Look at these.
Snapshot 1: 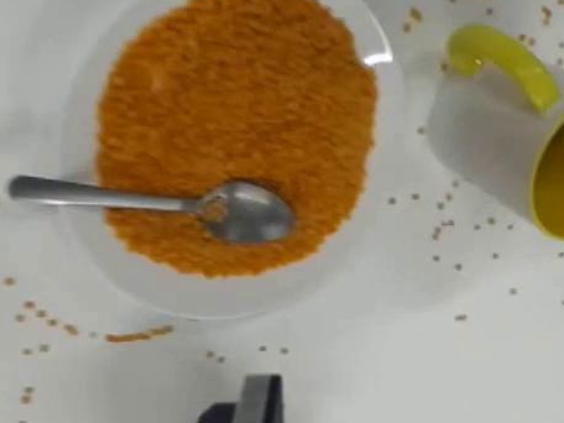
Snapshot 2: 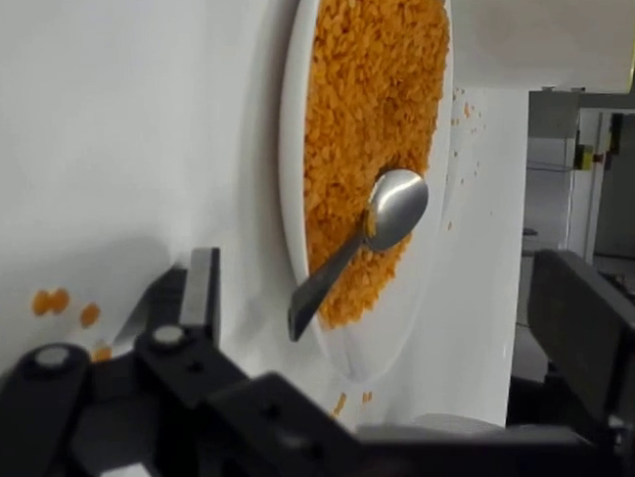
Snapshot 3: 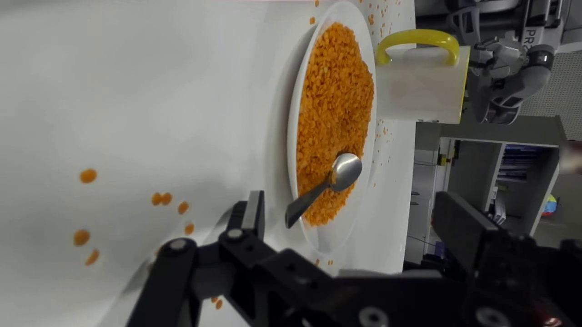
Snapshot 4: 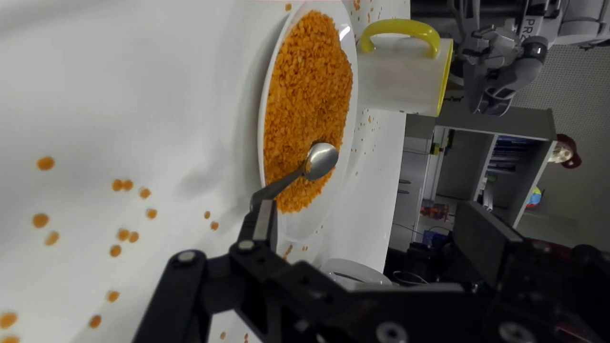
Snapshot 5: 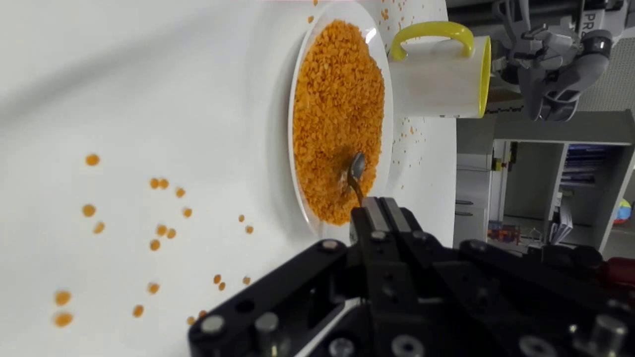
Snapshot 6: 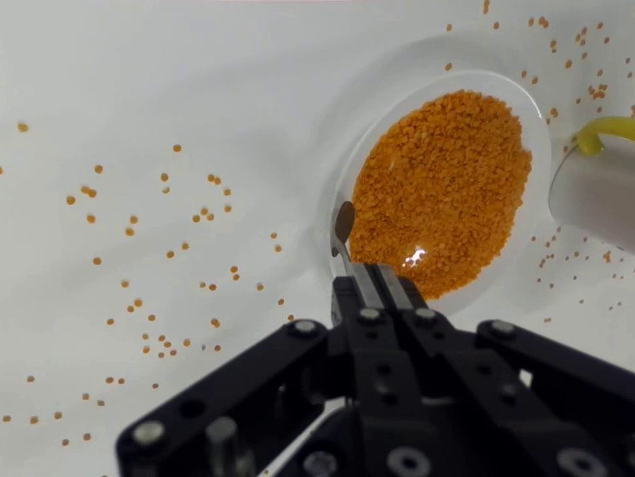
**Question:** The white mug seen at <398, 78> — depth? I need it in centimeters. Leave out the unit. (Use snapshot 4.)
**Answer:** 33.5

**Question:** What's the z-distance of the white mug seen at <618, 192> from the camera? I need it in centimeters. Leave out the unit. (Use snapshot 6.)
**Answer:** 34.3

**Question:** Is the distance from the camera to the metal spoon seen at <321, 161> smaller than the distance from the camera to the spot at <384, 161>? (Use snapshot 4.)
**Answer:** Yep.

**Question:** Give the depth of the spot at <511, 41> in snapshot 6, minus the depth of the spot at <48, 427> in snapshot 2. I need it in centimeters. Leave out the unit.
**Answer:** 22.5

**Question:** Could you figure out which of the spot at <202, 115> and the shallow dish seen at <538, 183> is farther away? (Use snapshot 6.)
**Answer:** shallow dish seen at <538, 183>

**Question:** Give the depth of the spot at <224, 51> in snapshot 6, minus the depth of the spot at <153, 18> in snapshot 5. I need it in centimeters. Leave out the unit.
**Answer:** 10.2

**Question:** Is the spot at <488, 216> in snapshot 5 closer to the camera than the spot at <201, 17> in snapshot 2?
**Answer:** Nope.

